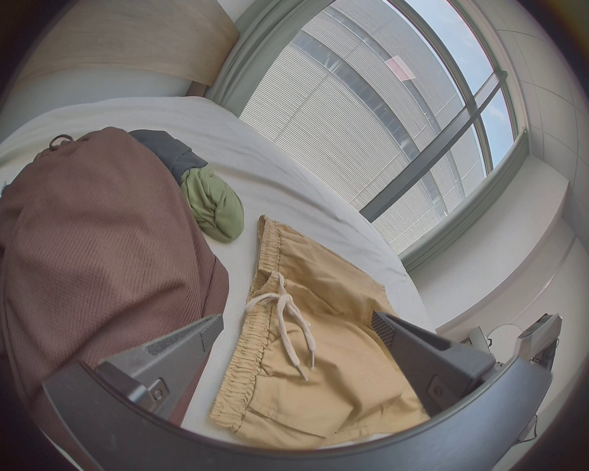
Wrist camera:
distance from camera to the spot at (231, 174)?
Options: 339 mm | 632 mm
339 mm
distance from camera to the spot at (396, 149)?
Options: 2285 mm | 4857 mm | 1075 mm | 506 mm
1075 mm
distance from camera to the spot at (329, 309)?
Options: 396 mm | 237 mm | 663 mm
237 mm
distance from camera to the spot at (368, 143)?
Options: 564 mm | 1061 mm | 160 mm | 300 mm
1061 mm
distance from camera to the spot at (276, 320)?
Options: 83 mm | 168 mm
168 mm
